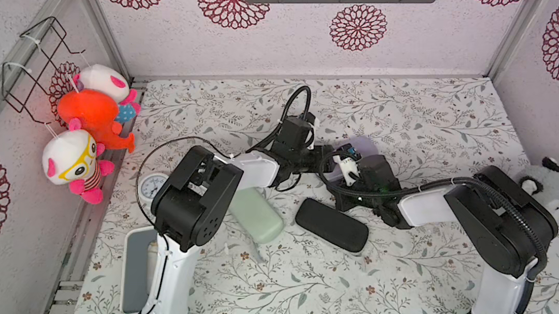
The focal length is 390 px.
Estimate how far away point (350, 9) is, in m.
1.104
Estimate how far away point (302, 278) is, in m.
0.849
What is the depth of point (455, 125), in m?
1.128
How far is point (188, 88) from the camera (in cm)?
121.7
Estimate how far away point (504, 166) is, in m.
1.036
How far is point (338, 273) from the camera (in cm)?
85.8
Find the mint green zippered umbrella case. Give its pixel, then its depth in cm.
(261, 220), 91.0 cm
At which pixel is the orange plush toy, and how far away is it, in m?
(86, 109), 0.916 m
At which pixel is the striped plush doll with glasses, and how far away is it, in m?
(70, 157), 0.813 m
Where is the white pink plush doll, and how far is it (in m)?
(97, 77), 0.961 m
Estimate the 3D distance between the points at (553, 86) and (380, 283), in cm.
67.8
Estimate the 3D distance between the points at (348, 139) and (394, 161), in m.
0.139
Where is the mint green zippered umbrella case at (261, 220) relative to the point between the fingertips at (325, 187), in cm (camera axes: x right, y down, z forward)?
-15.6, 6.5, -7.1
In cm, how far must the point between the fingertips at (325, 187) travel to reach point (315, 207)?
7.4
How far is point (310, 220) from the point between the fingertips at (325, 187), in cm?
10.6
